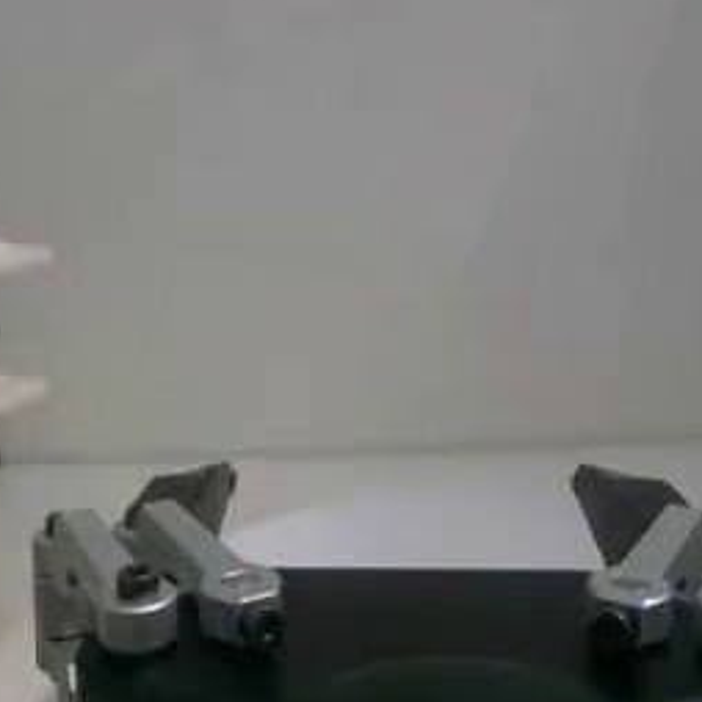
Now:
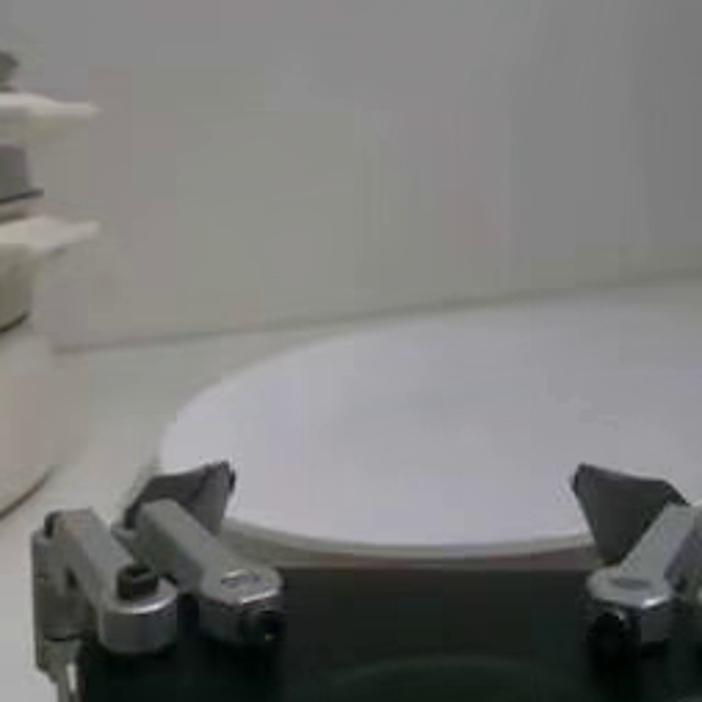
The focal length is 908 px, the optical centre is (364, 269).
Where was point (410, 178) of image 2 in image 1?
[437, 306]
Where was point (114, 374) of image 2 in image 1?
[96, 501]
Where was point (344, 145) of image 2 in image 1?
[367, 266]
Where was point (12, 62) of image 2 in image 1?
out of view
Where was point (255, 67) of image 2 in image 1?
[277, 177]
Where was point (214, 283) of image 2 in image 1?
[218, 402]
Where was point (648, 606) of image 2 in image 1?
on the gripper
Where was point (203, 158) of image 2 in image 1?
[215, 270]
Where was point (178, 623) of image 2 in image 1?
on the gripper
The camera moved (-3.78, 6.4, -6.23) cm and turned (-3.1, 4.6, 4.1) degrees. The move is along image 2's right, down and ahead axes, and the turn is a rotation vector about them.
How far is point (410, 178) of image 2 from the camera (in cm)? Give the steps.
Same point in image 1: (437, 306)
Lens distortion: small
Corrected for the turn = (437, 306) rotated by (3.1, -4.6, -4.1) degrees = (365, 254)
Shift in y = 254 - 178 = 76 px
Pixels from centre = 254 - 269 = -15 px
Depth = (focal length * move down - pixels from centre * move ahead) / shift = (908 * 6.4 - (-15) * (-6.23)) / 76 = (5811.2 - 93.45) / 76 = 5717.75 / 76 = 75.2 cm
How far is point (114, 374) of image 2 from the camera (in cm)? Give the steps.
Same point in image 1: (96, 501)
Lens distortion: small
Corrected for the turn = (96, 501) rotated by (3.1, -4.6, -4.1) degrees = (35, 476)
Shift in y = 476 - 374 = 102 px
Pixels from centre = 476 - 269 = 207 px
Depth = (focal length * move down - pixels from centre * move ahead) / shift = (908 * 6.4 - 207 * (-6.23)) / 102 = (5811.2 - (-1289.61)) / 102 = 7100.81 / 102 = 69.6 cm
